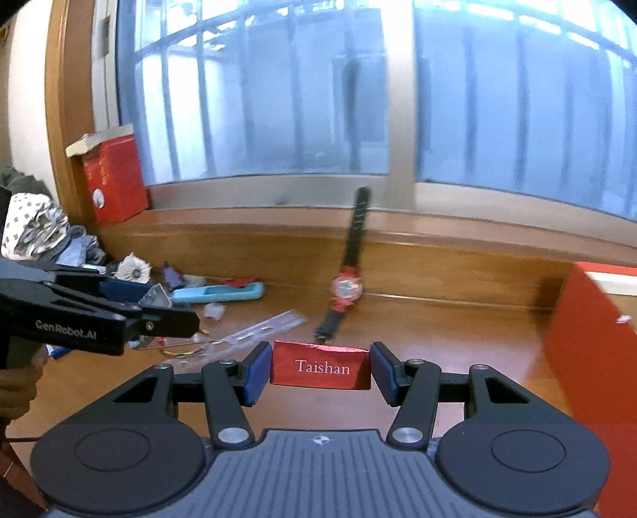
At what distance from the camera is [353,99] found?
1.423 ft

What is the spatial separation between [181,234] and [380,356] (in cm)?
44.1

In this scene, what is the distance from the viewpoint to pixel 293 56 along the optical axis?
442 mm

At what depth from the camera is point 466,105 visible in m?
0.365

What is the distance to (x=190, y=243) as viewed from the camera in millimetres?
460

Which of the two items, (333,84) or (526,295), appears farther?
(333,84)

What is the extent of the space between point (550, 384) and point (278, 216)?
442 mm

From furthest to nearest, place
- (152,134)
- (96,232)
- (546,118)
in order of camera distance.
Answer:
(152,134), (96,232), (546,118)

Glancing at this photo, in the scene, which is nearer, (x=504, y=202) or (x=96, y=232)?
(x=504, y=202)

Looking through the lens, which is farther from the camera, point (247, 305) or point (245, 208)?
point (245, 208)

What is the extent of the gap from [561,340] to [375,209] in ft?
1.103

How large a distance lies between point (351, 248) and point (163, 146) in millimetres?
619

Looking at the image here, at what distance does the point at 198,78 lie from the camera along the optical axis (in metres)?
0.536

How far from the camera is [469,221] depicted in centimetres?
41.5

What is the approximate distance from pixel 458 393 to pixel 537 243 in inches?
15.08

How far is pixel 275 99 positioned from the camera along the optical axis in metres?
0.516

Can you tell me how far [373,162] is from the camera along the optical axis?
0.484m

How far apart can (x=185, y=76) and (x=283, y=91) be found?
0.281 m

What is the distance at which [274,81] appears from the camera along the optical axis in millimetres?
495

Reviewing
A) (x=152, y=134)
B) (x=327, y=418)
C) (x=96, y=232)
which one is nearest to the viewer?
(x=327, y=418)

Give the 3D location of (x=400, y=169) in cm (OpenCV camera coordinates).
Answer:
(12.0, -16.7, 42.1)

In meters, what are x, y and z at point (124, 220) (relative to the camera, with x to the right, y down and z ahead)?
(-0.435, -0.128, 0.543)

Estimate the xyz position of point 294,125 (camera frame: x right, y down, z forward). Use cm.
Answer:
(-5.5, -30.6, 53.7)
